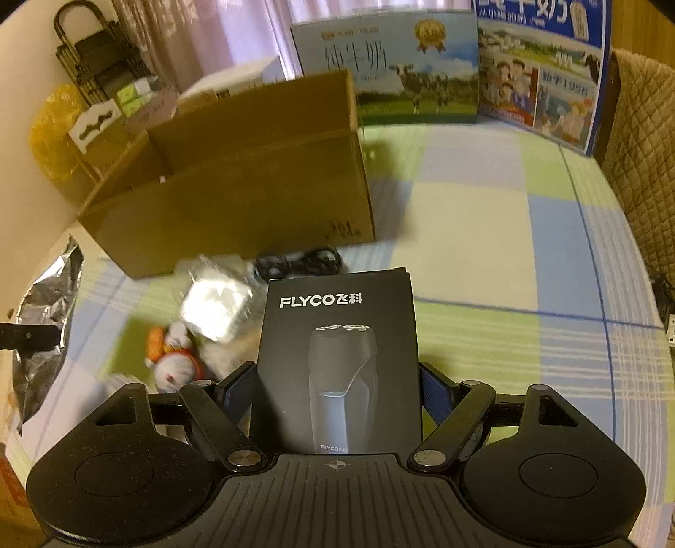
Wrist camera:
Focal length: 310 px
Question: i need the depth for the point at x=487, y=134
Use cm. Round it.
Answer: 41 cm.

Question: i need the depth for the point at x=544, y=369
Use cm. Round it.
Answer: 21 cm.

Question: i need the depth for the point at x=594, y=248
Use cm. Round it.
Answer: 26 cm.

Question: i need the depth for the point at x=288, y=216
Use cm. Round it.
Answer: 29 cm.

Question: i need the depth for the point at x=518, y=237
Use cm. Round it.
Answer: 29 cm.

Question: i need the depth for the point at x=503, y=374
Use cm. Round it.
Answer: 22 cm.

